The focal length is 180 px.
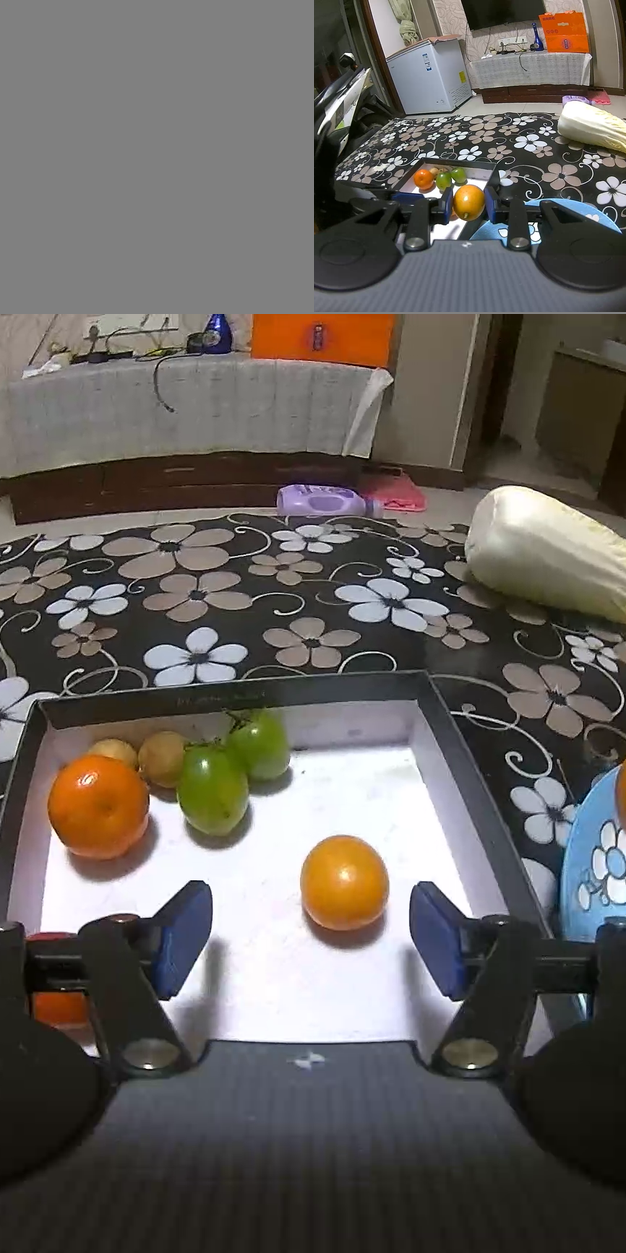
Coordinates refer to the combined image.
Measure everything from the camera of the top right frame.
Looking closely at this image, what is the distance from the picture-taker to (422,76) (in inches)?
71.20

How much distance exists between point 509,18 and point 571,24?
763 millimetres

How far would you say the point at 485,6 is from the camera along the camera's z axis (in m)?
1.48

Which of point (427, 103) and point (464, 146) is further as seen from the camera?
point (427, 103)

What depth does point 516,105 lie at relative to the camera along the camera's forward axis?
1.71 meters

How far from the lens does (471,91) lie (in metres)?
2.26

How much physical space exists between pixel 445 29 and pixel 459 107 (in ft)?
3.62

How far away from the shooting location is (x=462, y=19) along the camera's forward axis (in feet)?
5.65

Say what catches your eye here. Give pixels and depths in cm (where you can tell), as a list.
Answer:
- blue flowered plate [599, 220]
- white freezer [428, 78]: 179.5 cm

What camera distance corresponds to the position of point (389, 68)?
1943mm

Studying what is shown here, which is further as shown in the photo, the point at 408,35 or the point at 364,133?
the point at 408,35

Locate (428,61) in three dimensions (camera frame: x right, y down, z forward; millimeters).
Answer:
(-428, -985, 1648)

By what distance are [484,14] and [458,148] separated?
1.96 metres

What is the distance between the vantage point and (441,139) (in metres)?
0.52

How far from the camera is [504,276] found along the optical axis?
0.04 meters

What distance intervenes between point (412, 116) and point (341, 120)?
4.373ft

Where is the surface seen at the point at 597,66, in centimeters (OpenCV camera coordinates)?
(138.7, -94.5, 136.8)

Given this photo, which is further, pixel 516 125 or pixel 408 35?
pixel 408 35
